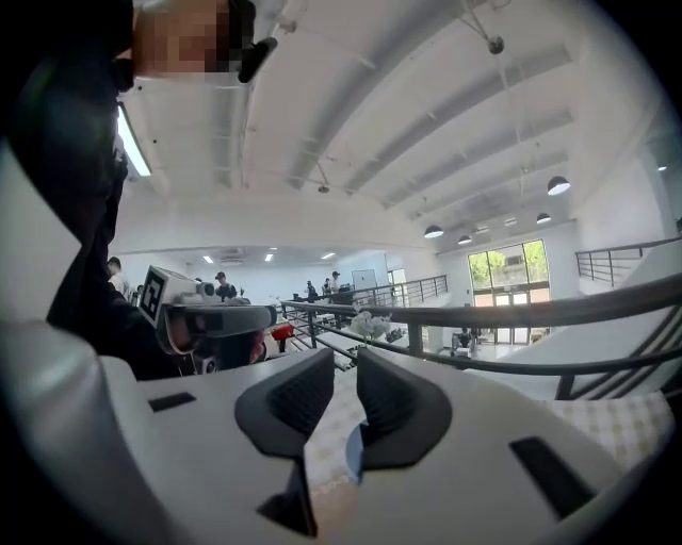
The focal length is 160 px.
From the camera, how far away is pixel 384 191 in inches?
174.69

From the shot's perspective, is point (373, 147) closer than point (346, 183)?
Yes

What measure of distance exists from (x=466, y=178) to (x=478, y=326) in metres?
5.037

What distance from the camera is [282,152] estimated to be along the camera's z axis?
8.133 feet

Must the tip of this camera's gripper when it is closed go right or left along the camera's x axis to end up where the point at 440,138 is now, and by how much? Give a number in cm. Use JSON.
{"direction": "right", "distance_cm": 194.4}

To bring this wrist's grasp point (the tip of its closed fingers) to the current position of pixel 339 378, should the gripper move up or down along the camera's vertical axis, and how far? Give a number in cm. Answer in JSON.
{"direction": "down", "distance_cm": 45.5}

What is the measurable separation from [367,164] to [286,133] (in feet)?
6.261

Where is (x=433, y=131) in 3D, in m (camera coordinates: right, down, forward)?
(1.582, -2.498, 2.117)

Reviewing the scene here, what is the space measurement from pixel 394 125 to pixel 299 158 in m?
1.870

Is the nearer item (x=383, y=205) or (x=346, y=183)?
(x=346, y=183)

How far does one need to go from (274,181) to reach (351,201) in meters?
2.204

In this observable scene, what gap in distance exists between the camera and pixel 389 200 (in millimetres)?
4750

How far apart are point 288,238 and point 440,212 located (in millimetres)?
5424

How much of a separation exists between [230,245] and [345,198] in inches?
126.68

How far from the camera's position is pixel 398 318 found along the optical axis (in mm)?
803

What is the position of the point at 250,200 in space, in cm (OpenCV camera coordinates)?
(-208.0, -157.7, 313.7)

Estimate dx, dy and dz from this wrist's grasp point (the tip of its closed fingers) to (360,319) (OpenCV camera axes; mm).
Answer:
(70, 134, 497)

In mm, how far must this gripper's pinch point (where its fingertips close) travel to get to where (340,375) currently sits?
758

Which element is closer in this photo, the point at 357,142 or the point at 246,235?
the point at 357,142

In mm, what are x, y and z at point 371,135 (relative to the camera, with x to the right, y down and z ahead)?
(500, -2517, 2452)

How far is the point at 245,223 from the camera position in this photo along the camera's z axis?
306.0 centimetres

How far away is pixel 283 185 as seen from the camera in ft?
11.036

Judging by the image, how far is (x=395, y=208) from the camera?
17.053 ft

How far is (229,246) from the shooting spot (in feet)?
9.427

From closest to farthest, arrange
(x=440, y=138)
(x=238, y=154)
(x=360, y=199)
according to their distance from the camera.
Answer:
1. (x=238, y=154)
2. (x=440, y=138)
3. (x=360, y=199)

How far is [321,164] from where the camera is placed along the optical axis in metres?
3.101

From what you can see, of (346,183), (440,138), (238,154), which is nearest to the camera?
(238,154)
